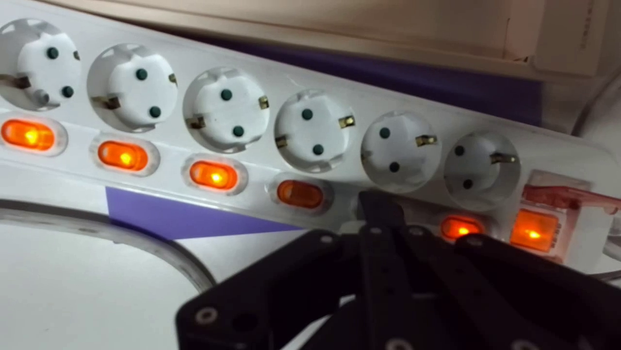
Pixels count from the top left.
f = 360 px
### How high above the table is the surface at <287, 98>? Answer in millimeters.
37 millimetres

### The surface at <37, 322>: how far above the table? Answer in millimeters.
0 millimetres

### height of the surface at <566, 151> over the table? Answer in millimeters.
40 millimetres

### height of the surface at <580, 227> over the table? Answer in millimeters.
41 millimetres

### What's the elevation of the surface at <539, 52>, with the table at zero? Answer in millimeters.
30 millimetres

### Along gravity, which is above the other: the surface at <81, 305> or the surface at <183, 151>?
the surface at <183, 151>

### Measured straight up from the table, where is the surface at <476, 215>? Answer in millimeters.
38 millimetres

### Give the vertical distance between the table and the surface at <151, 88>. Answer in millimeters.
21 millimetres

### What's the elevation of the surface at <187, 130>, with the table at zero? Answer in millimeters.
35 millimetres

